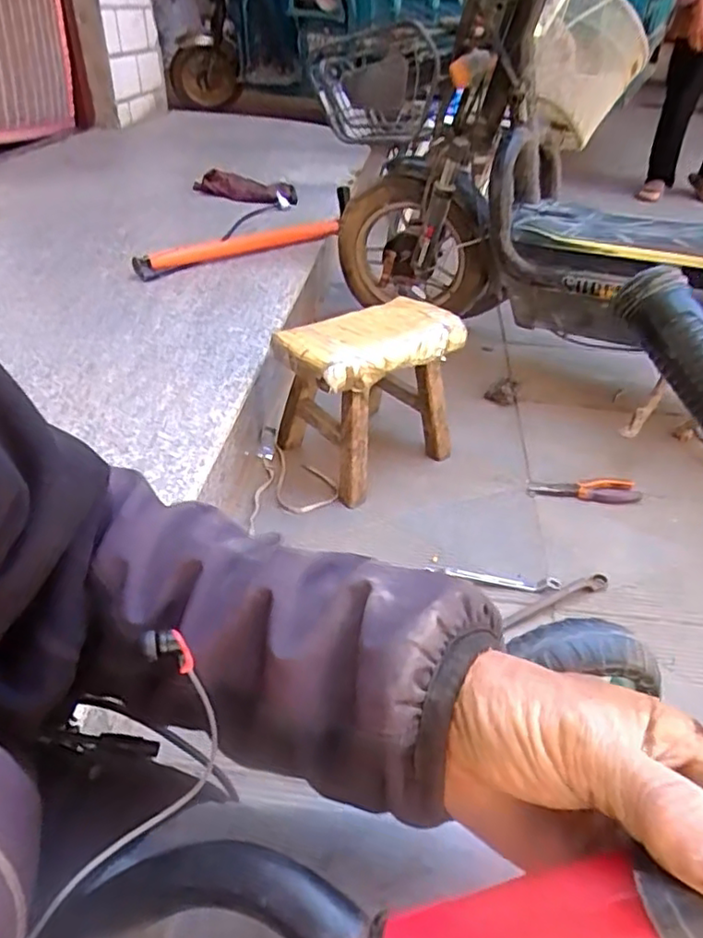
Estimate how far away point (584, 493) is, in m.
1.072
